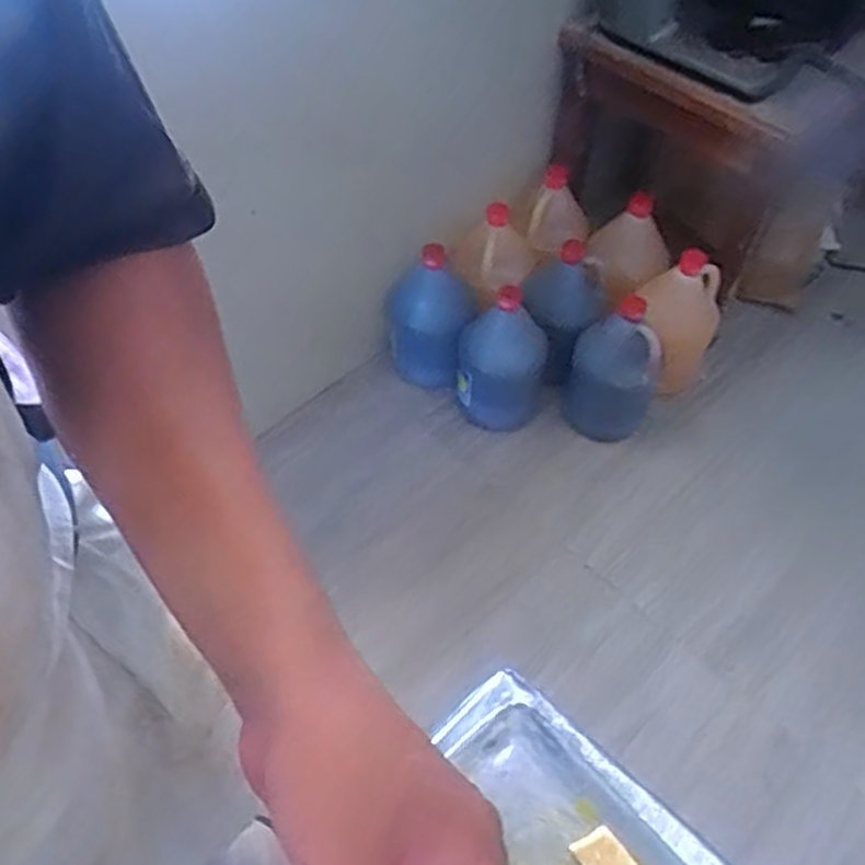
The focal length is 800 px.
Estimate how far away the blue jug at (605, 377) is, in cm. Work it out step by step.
Edge pixels: (633, 293), (596, 440)
Actual size ≈ 28.0 cm
Apparent size = sqrt((633 - 596)^2 + (440 - 293)^2) = 152 px
Distance = focal length * actual size / apparent size = 800 * 28.0 / 152 = 147.4 cm
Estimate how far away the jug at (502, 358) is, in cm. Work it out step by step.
Edge pixels: (512, 285), (491, 431)
Actual size ≈ 27.8 cm
Apparent size = sqrt((512 - 491)^2 + (431 - 285)^2) = 148 px
Distance = focal length * actual size / apparent size = 800 * 27.8 / 148 = 150.3 cm
